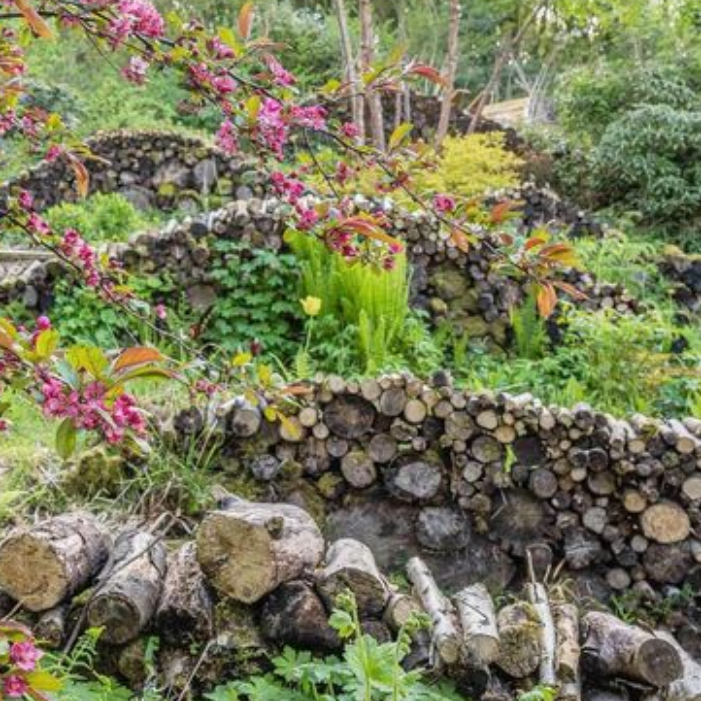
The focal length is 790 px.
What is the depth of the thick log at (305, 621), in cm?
195.5
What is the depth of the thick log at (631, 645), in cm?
199.0
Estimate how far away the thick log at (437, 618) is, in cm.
201.6
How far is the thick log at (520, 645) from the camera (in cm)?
190.2
